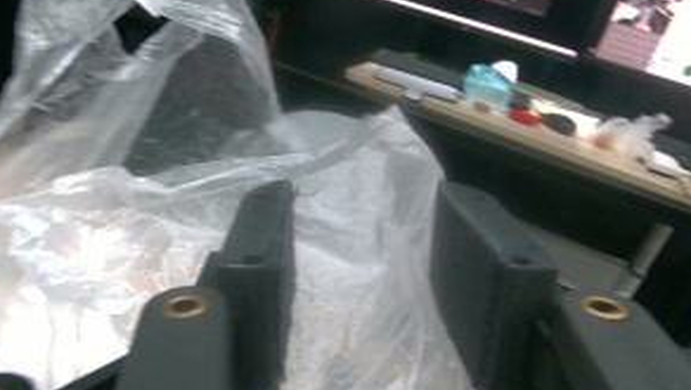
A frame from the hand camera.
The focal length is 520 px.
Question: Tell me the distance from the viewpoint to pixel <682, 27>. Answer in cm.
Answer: 126

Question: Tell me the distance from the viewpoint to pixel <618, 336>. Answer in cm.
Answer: 7

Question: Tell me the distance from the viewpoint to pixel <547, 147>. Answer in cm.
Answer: 107

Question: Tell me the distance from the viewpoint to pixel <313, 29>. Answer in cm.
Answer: 197

